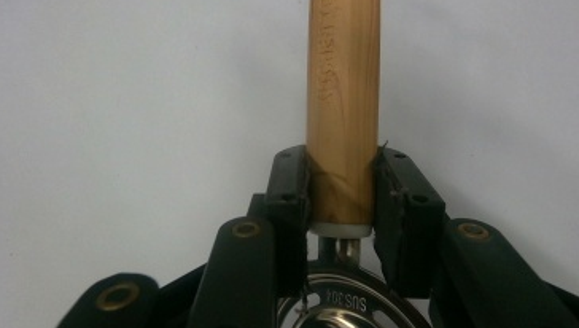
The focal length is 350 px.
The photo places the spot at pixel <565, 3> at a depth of 17.3 centimeters.
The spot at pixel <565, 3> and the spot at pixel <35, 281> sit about 29.9 centimeters from each other.
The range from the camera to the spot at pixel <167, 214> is 17.0 centimeters.
